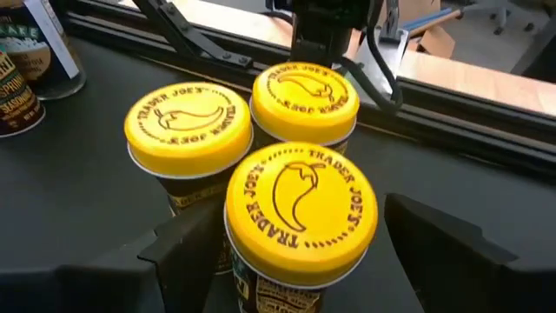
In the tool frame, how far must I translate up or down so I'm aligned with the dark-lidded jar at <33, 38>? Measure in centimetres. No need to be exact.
7 up
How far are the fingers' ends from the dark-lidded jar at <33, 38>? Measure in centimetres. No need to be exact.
28
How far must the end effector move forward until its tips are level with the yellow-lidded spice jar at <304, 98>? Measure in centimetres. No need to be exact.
3
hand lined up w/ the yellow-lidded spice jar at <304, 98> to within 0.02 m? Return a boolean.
false
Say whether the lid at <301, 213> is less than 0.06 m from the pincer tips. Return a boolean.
true
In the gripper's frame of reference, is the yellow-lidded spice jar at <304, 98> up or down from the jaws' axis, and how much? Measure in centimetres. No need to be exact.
4 up
